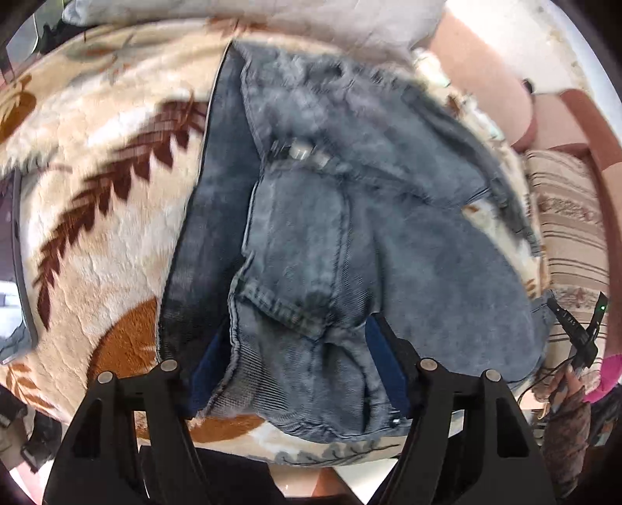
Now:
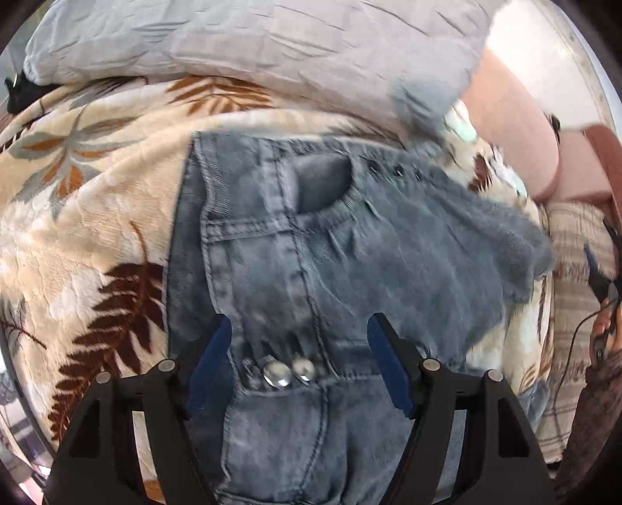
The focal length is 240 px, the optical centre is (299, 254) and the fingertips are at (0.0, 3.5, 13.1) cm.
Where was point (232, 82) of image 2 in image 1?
[251, 24]
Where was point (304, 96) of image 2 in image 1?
[305, 32]
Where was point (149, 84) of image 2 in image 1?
[187, 21]
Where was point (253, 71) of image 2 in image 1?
[270, 14]
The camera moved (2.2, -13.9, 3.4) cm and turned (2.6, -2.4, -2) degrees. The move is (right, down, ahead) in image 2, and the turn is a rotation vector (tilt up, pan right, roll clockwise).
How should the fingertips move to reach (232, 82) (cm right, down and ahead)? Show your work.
Match in image 1: (251, 24)
Lens distortion: too large to triangulate
Depth by eye ≈ 19.8 cm
Right of the camera ≈ -7.1 cm
Down from the camera ≈ -18.2 cm
Offset = (right, down, depth) - fingertips = (-7.1, -18.2, 19.8) - (0.0, 3.5, 13.1) = (-7.1, -21.7, 6.7) cm
Would closing now pinch that exact spot? no
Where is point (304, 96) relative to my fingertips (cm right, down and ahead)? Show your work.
Match in image 1: (305, 32)
Lens distortion: too large to triangulate
Depth by eye ≈ 20.3 cm
Right of the camera ≈ 0.5 cm
Down from the camera ≈ -15.9 cm
Offset = (right, down, depth) - fingertips = (0.5, -15.9, 20.3) - (0.0, 3.5, 13.1) = (0.5, -19.4, 7.2) cm
Would closing now pinch that exact spot? no
